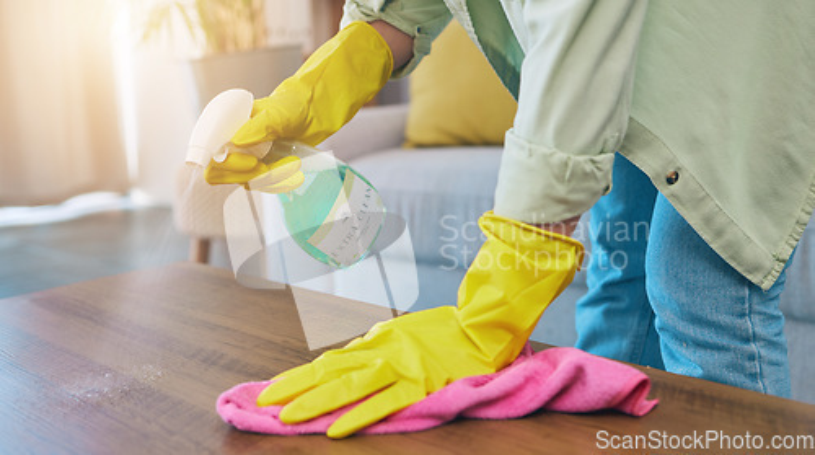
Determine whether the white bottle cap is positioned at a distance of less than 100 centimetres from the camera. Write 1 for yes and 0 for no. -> 1
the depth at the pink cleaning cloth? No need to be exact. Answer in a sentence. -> The camera is 77 centimetres from the pink cleaning cloth.
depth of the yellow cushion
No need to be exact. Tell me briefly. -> About 192 centimetres.
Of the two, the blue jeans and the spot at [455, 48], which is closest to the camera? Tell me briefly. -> Should be the blue jeans.
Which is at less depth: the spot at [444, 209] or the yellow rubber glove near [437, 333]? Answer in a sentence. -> The yellow rubber glove near [437, 333] is closer to the camera.
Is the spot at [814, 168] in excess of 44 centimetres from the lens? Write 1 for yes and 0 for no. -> 1
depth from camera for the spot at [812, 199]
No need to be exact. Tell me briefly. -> 87 centimetres or so.
